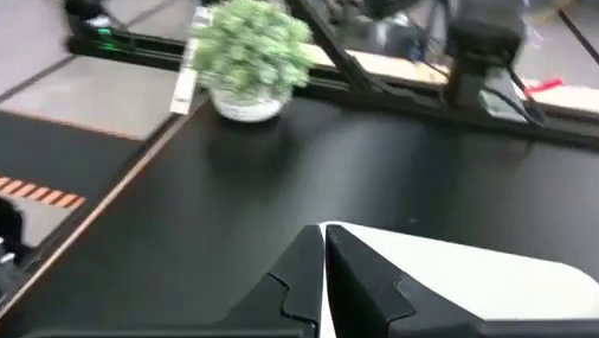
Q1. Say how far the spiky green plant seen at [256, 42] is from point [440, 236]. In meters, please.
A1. approx. 0.310 m

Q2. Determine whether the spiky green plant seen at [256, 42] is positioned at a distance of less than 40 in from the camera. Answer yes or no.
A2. yes

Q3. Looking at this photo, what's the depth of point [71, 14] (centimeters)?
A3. approx. 67.6 cm

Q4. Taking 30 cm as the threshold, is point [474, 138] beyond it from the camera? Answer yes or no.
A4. yes

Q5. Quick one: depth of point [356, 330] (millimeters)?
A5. approx. 75 mm

